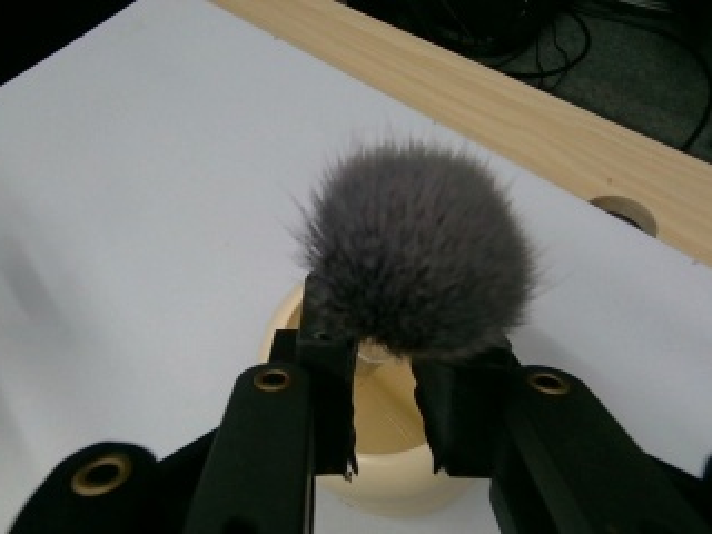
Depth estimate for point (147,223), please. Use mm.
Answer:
365
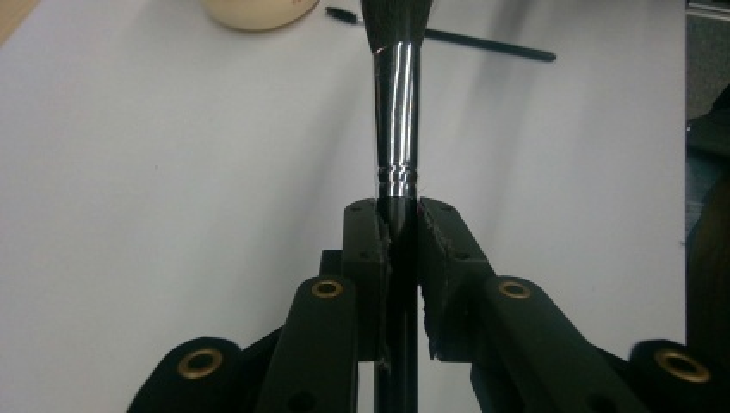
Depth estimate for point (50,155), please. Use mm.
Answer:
254
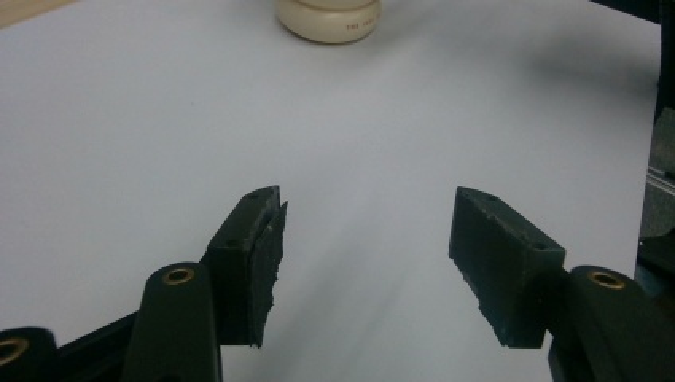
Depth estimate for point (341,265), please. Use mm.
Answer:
195
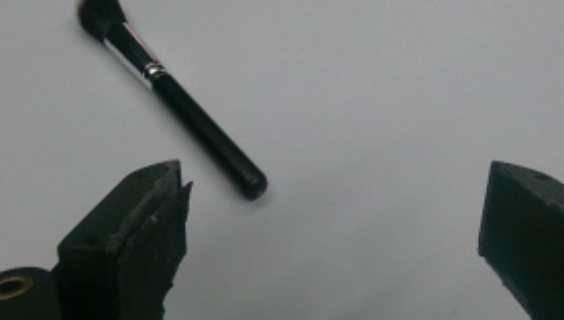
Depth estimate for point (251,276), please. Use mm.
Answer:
156
